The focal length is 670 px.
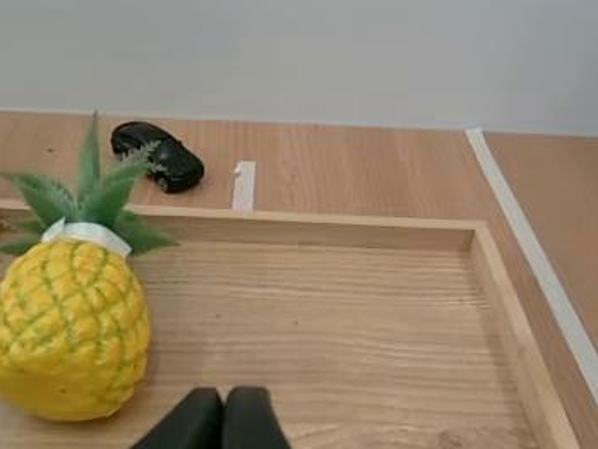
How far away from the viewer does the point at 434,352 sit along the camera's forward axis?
29.1 centimetres

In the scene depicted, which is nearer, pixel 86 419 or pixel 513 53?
pixel 86 419

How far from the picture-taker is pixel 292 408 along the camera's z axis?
26.2 cm

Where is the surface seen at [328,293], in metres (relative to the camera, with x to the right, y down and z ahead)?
(0.014, 0.034, 0.320)

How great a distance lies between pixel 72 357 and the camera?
21.8 cm

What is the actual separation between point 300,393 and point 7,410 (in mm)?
114

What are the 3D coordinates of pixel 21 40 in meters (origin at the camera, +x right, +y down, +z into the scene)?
(-0.187, -0.124, 0.448)

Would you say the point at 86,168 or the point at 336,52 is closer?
the point at 86,168

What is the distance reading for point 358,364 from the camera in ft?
0.930

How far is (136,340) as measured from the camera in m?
0.235

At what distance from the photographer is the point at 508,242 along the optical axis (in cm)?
37.7

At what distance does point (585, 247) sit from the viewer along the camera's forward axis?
1.241ft

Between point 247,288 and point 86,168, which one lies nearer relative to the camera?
point 86,168

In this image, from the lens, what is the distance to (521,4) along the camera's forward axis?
439 millimetres

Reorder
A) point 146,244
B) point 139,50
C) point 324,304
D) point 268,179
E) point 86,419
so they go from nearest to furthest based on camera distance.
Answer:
point 86,419 < point 146,244 < point 324,304 < point 268,179 < point 139,50

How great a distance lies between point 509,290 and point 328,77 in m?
0.222

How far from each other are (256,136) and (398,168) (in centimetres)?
10.2

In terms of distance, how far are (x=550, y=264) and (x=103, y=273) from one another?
24.2cm

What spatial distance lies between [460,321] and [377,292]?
0.136 feet

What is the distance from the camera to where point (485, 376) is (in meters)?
0.281

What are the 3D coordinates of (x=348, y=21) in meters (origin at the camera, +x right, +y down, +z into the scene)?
(0.033, -0.135, 0.444)

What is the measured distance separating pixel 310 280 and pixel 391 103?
199 mm

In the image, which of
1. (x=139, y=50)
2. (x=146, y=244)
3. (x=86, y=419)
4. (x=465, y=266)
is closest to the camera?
(x=86, y=419)
